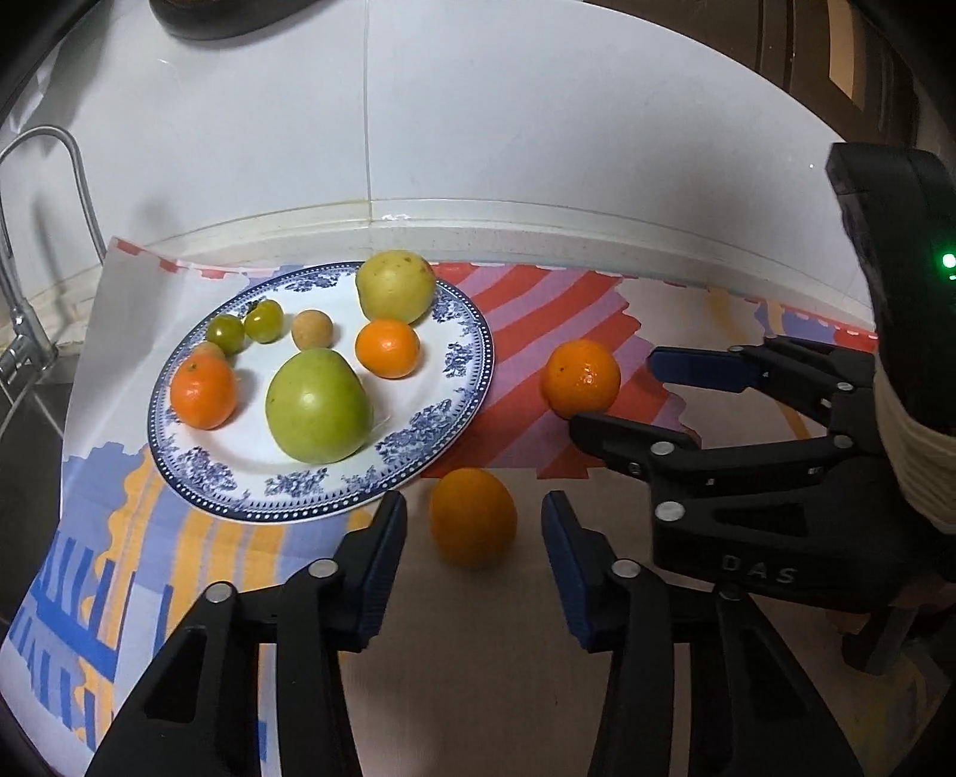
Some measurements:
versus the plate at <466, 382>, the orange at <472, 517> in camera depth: closer
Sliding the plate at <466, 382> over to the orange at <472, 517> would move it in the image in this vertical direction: down.
